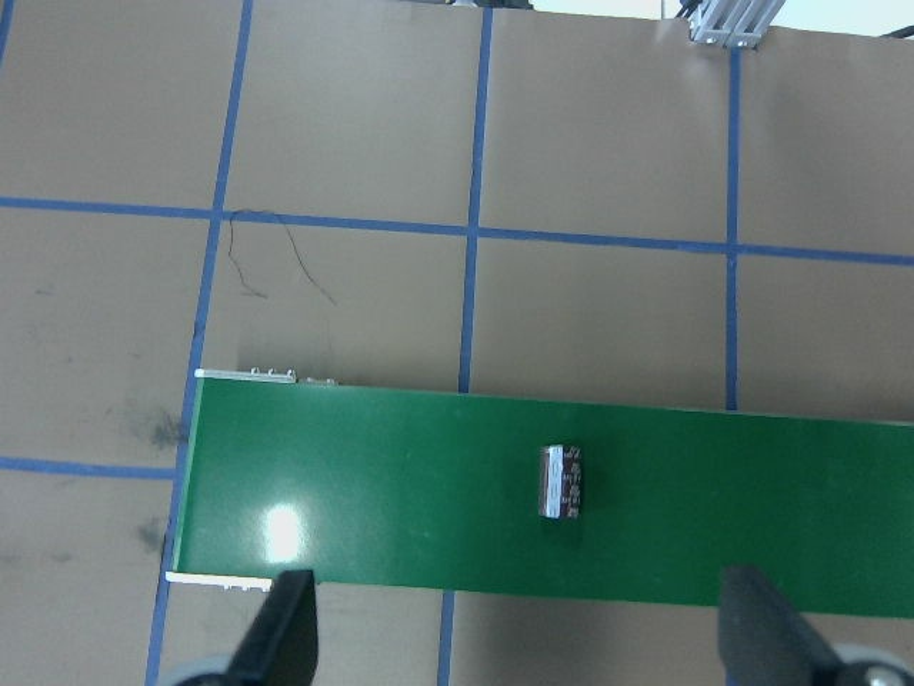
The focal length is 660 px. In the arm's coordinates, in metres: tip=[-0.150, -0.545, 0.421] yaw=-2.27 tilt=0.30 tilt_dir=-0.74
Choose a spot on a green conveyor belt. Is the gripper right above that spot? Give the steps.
Green conveyor belt: at (386, 486)
Going straight down, the gripper lands at: (472, 507)
Gap right in the image ≈ -0.066 m
Gap up in the image ≈ 0.016 m
Image right, in the arm's axes = (cos(yaw), sin(yaw)) = (cos(-2.27), sin(-2.27)) = (-0.644, -0.765)
Image up, in the arm's axes = (-sin(yaw), cos(yaw)) = (0.765, -0.644)
Move = gap right * image right + gap up * image up = -0.066 * (-0.644, -0.765) + 0.016 * (0.765, -0.644) = (0.055, 0.040) m
New position = tip + move = (-0.150, -0.545) + (0.055, 0.040) = (-0.095, -0.505) m
Length of the move = sqrt(0.055^2 + 0.040^2) = 0.068 m
Lined up (within 0.02 m)? 0.068 >= 0.02, so no
